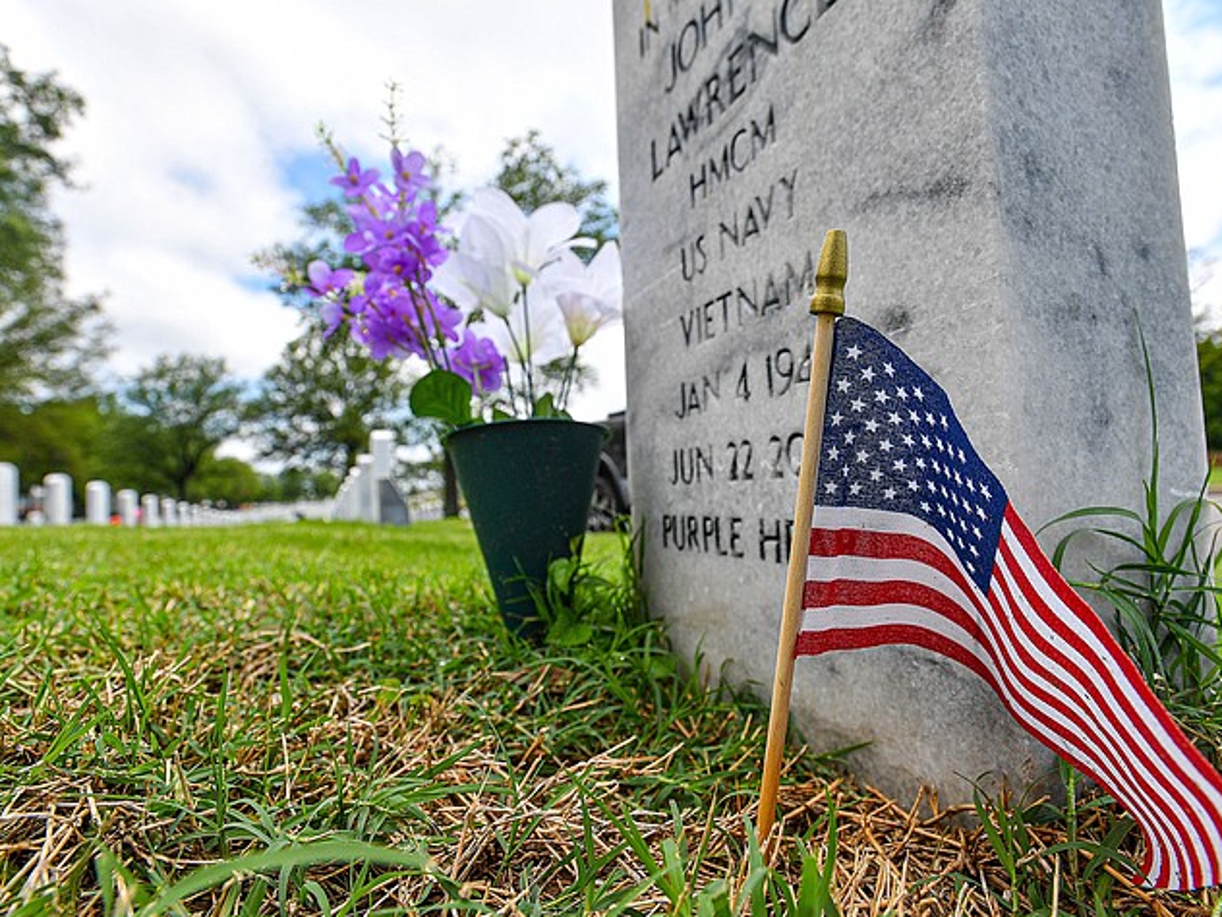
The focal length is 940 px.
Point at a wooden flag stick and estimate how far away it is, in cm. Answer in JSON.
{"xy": [803, 519], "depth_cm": 46.7}
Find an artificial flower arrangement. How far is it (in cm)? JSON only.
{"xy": [465, 293], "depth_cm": 82.3}
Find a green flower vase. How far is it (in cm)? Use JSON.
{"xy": [526, 502], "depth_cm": 80.0}
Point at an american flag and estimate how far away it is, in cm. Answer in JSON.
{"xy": [996, 608], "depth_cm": 45.1}
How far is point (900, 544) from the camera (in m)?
0.482
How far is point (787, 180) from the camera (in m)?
0.648
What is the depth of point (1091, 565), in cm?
52.6
